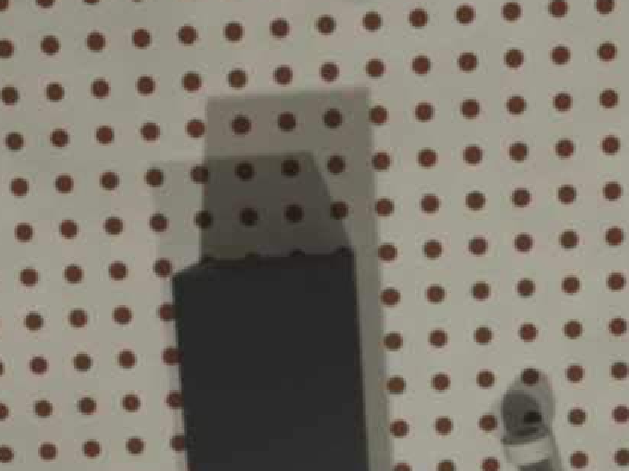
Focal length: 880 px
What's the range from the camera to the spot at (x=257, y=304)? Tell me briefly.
The camera is 185 mm from the spot at (x=257, y=304).
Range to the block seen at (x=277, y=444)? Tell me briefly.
187 mm from the camera.
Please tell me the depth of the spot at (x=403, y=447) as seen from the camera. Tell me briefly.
It's 218 mm away.
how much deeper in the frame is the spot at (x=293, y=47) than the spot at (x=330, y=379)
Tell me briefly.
Roughly 28 mm.
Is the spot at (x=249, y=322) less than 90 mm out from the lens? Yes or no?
no
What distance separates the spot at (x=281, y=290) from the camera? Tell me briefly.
185 mm or so.
